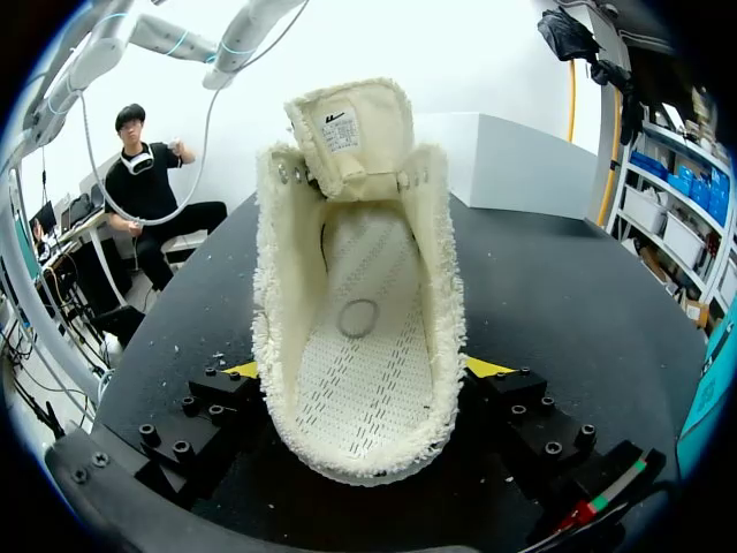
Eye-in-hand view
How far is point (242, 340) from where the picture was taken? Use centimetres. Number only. 13.2
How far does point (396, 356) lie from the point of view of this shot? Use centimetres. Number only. 11.3
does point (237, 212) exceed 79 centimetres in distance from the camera Nope
